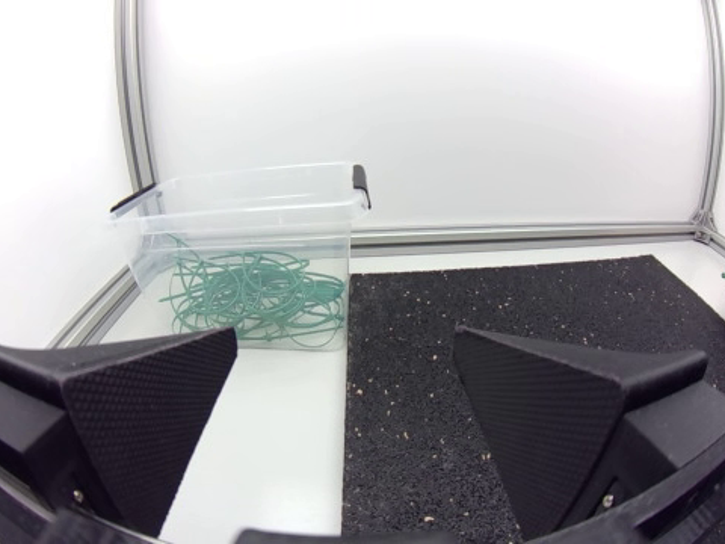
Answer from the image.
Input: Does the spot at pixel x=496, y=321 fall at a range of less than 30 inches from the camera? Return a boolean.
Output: true
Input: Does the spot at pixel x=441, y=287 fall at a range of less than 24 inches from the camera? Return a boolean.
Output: true
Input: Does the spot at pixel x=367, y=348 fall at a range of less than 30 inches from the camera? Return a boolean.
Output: true
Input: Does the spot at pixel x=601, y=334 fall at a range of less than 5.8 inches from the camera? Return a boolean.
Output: false
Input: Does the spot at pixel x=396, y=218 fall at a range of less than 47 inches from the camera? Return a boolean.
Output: true
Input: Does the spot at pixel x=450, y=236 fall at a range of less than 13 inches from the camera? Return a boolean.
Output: false
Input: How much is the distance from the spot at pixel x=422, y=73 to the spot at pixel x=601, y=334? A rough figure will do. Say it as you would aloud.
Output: eighteen inches
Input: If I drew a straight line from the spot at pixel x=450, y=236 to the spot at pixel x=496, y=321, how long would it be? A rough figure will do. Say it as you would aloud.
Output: nine inches
